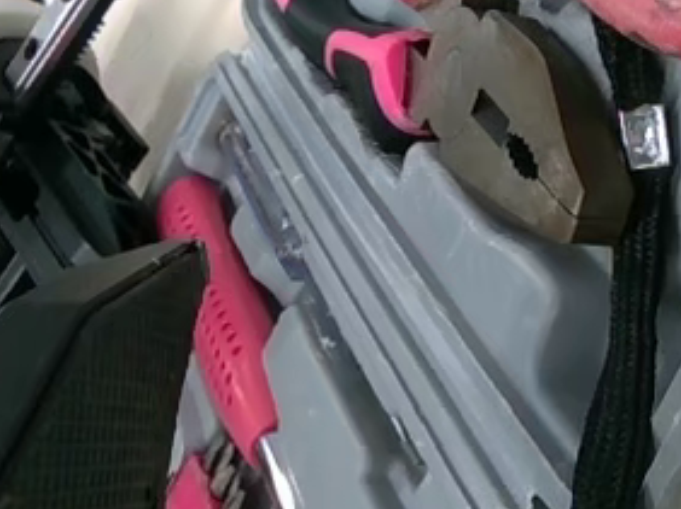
Estimate the camera's range to pixel <566, 476>.
a) 6.1 centimeters b) 21.4 centimeters c) 11.4 centimeters
Answer: c)
hey which is further back, pixel <201, 457> or pixel <476, 478>
a) pixel <476, 478> b) pixel <201, 457>
Answer: b)
What's the camera depth reading for pixel <566, 230>?
a) 23.2 centimeters b) 12.1 centimeters c) 6.3 centimeters d) 44.6 centimeters
Answer: b)
